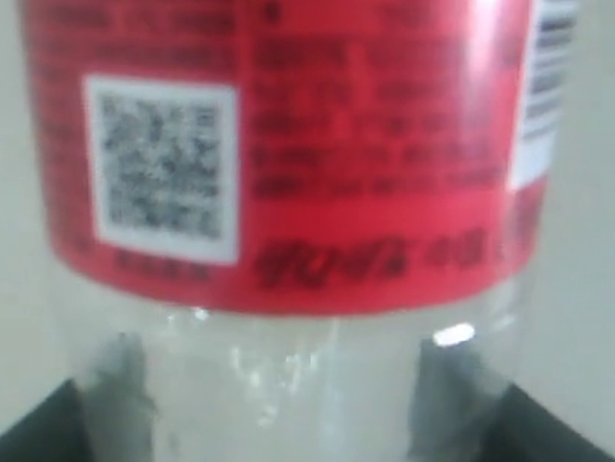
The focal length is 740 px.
The vector from the surface at 20,291 to the surface at 6,114 has a length of 68 mm.
The z-distance from the camera to the surface at 28,341 is 269 mm.
The actual distance between the surface at 521,332 and the surface at 38,246 is close to 183 mm.
The z-distance from the camera to the surface at 555,114 is 290 mm.
In the real scene, the surface at 50,227 and the surface at 555,114 are separated by 195 mm, point to point.
In this image, the depth of the surface at 521,332 is roughly 282 mm.
